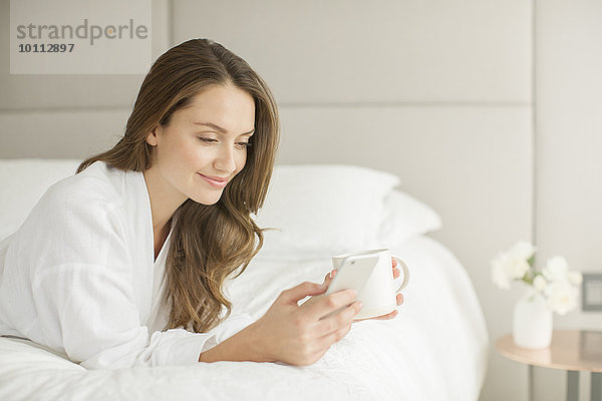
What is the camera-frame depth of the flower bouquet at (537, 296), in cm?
190.1
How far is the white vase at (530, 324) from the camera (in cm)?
189.4
